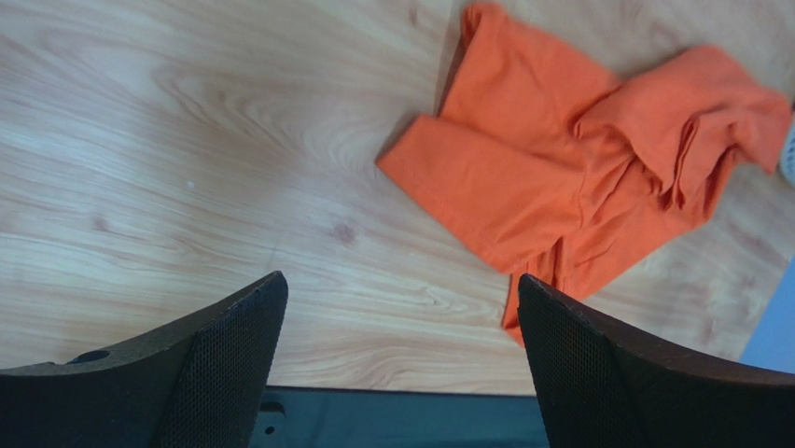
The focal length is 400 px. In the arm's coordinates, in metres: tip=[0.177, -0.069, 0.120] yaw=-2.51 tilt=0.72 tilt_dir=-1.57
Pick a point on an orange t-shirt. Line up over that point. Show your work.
Orange t-shirt: at (569, 163)
Where the gripper would land: (314, 203)
Gap right in the image ≈ 0.197 m
Gap up in the image ≈ 0.016 m
Image right, in the arm's axes = (cos(yaw), sin(yaw)) = (cos(-2.51), sin(-2.51)) = (-0.807, -0.590)
Image up, in the arm's axes = (-sin(yaw), cos(yaw)) = (0.590, -0.807)
Move = gap right × image right + gap up × image up = 0.197 × (-0.807, -0.590) + 0.016 × (0.590, -0.807) = (-0.150, -0.129) m
Goal = tip + move = (0.177, -0.069) + (-0.150, -0.129) = (0.027, -0.198) m
Distance to move = √((-0.150)² + (-0.129)²) = 0.198 m
Lined up before the move (within 0.02 m)? 0.198 ≥ 0.02, so no
